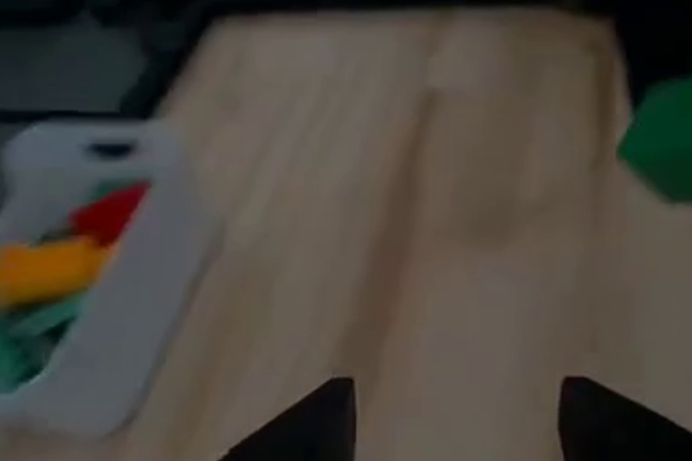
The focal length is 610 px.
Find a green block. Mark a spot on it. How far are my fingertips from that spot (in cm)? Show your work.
Where the fingertips would meet: at (466, 411), depth ≈ 11.0 cm
Green block: at (674, 152), depth ≈ 17.4 cm
Forward = object depth - fingertip depth = 17.4 - 11.0 = 6.4 cm
Right of the fingertips ≈ 6.6 cm
Down from the fingertips ≈ -6.4 cm
Straight-line distance = √(forward² + right² + down²) = √(6.4² + 6.6² + (-6.4)²) = 11.2 cm
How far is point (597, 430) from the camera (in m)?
0.089
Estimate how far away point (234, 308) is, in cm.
40.8
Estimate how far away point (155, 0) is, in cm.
230.8
